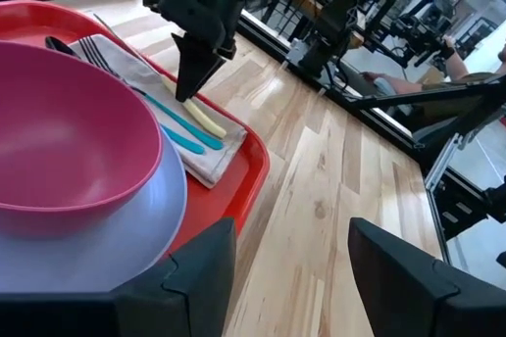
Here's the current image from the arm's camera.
[request] What horizontal-and-vertical displacement aligns the gripper with the fork at pixel x=90, y=49? I need it in centimetres.
[reply] 22.7 centimetres left, 7.3 centimetres up
[request] Should the hand be moved left or right to match up with the beige napkin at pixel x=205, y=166?
[reply] left
[request] What's the depth of the fork at pixel x=90, y=49 in this frame? I need it in centimetres.
[reply] 38.3 centimetres
[request] How far away along the pointing direction is the beige napkin from the gripper fingertips? I need it in centimetres.
[reply] 24.2 centimetres
